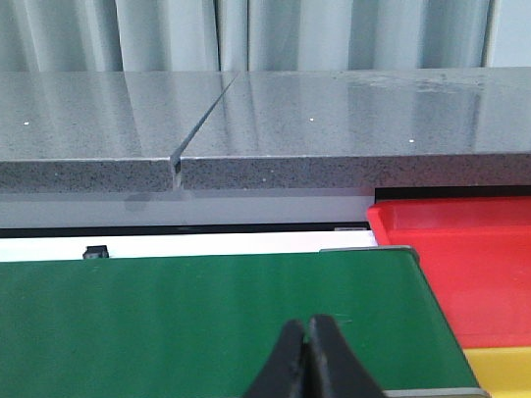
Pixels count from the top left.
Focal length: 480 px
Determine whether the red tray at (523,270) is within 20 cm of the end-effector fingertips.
No.
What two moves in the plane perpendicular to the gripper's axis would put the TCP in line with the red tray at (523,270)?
Right by 21.3 cm and down by 14.2 cm.
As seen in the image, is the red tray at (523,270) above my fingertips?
Yes.
